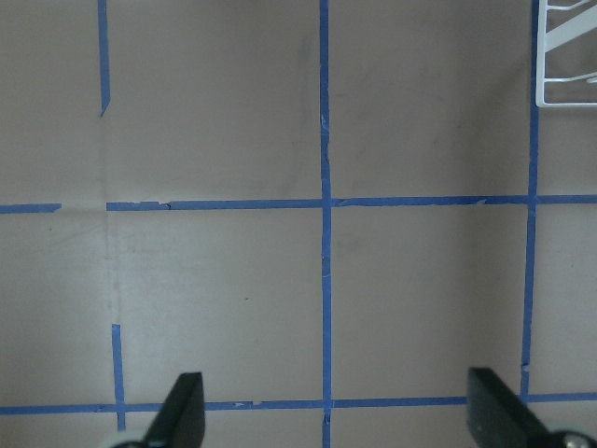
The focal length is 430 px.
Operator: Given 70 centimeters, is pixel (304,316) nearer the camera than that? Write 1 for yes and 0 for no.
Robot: 1
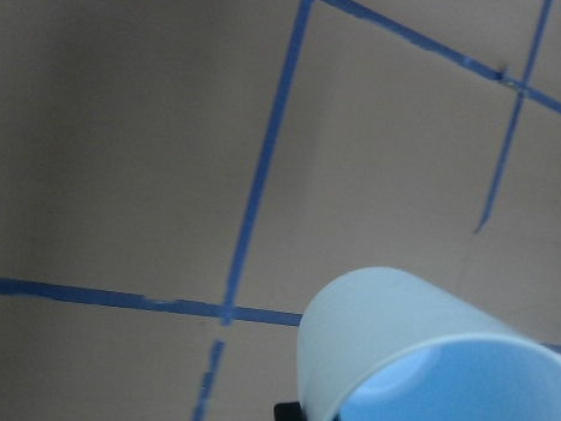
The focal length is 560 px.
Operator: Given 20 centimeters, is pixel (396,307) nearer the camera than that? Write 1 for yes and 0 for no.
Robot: 1
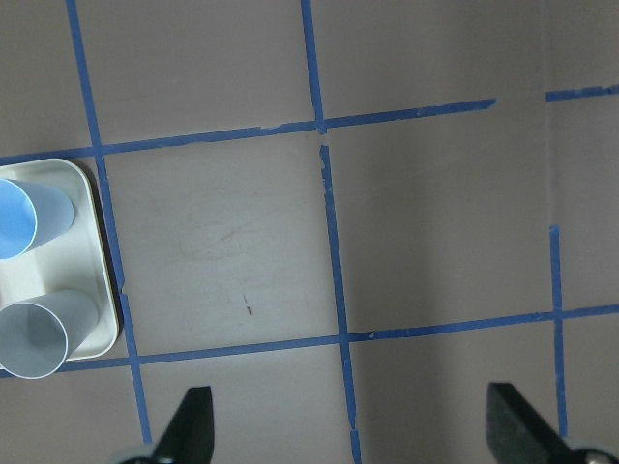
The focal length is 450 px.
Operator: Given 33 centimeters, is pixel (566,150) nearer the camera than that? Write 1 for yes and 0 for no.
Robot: 0
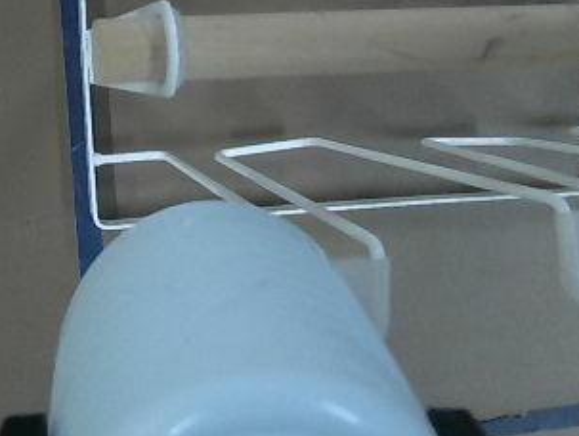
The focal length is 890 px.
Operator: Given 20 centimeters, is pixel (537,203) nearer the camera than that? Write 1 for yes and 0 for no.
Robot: 0
